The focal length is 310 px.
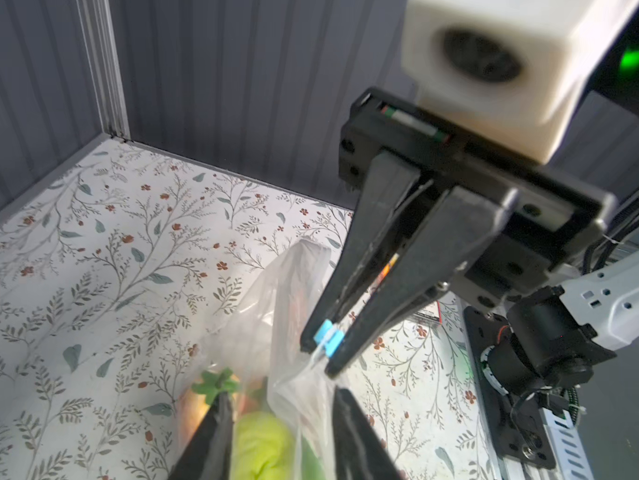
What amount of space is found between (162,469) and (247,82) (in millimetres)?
549

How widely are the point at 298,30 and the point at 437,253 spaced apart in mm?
504

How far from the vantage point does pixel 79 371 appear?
0.324m

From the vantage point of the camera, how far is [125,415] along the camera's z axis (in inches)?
12.36

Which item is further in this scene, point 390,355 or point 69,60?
point 69,60

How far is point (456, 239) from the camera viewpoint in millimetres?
116

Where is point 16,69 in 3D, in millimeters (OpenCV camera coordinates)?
(-445, -233, 400)

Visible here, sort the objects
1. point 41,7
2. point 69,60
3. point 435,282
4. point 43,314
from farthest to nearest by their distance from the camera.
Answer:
point 69,60 > point 41,7 > point 43,314 > point 435,282

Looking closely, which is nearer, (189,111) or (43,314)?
(43,314)

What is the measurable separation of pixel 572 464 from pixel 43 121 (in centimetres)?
88.7

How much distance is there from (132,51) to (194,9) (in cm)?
15.4

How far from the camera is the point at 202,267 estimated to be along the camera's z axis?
0.457 meters

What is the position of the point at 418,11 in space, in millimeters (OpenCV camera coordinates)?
(20, -44, 66)

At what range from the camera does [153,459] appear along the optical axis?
301 millimetres

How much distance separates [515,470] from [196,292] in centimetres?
43.8

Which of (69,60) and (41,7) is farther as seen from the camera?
(69,60)

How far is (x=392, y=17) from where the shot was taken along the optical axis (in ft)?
1.568

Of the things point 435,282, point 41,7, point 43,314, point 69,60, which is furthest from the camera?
point 69,60

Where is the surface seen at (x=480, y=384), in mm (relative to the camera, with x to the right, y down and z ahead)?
(214, 183, 467)

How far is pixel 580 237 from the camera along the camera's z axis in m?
0.122

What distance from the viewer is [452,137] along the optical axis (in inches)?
5.14

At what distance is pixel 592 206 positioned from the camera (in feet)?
0.391

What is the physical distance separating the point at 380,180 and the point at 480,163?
0.038m
